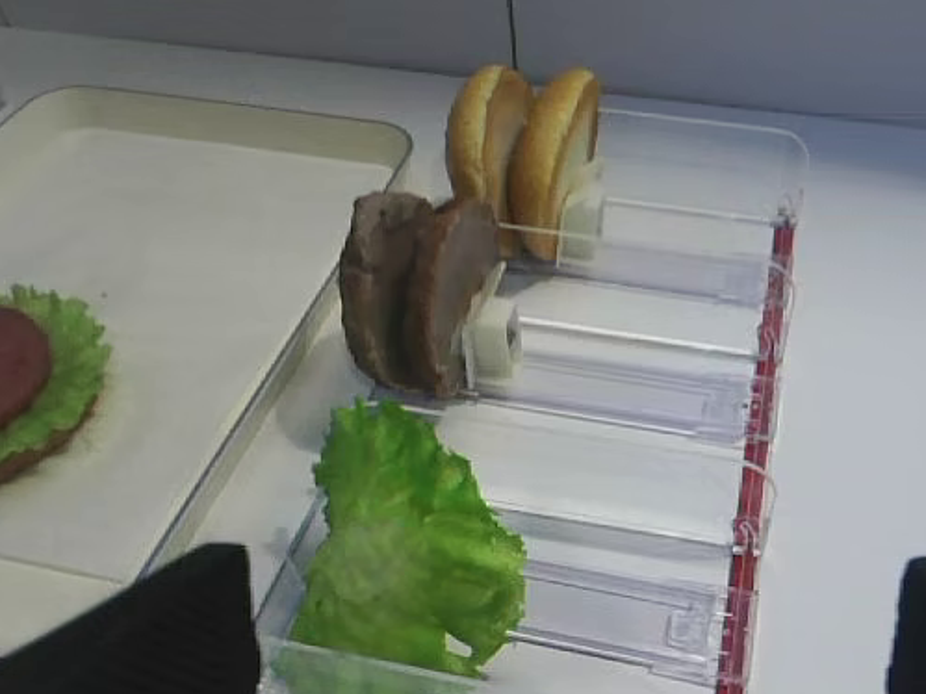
**If a robot asked for the item further right, in the camera's view, chose wrongly, which did it take, the patty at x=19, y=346 or the lettuce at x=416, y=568?**
the patty

**For the longest reach from an image edge to the patty, should the arm enter from the right or left edge?**
right

**Should someone who says the lettuce appears left of the gripper in the wrist camera view be corrected?**
no

